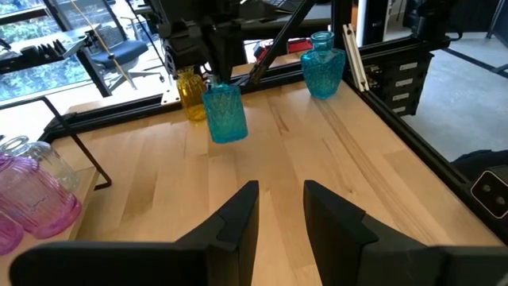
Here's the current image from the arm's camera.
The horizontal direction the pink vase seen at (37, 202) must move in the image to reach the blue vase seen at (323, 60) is right.
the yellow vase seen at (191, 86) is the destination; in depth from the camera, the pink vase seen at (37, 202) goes farther
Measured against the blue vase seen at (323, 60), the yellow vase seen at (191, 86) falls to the left in the image.
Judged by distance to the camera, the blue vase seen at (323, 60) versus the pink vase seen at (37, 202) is farther.
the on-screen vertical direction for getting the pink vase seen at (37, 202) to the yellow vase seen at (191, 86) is up
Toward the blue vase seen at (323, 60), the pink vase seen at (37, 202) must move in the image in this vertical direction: up.
